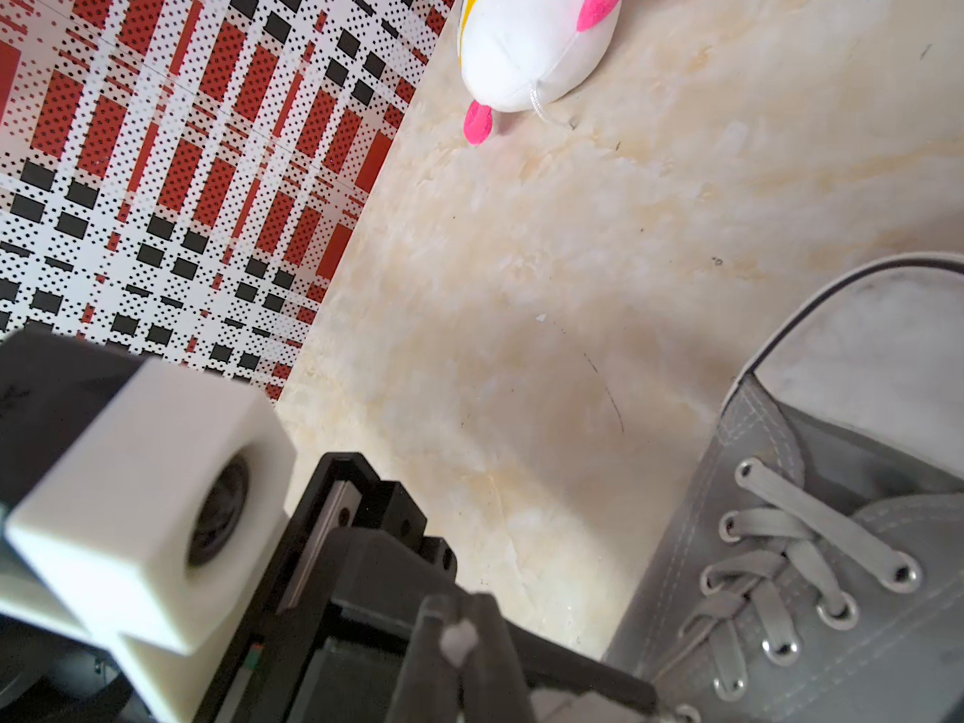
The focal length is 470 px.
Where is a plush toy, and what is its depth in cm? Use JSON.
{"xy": [540, 2], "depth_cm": 25.8}
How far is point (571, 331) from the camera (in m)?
0.263
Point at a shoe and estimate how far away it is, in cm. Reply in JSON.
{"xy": [870, 595], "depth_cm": 11.8}
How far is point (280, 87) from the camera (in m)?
0.502
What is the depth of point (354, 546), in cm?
12.7
